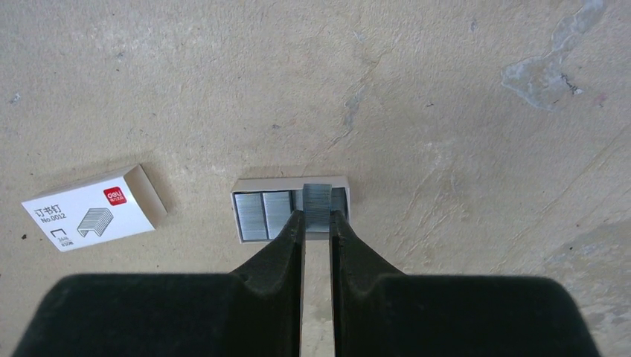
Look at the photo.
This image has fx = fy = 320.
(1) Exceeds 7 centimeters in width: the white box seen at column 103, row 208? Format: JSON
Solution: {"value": false}
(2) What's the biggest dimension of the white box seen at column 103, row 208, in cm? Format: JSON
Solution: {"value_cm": 5.6}
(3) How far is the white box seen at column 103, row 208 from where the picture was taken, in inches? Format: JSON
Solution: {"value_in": 5.9}
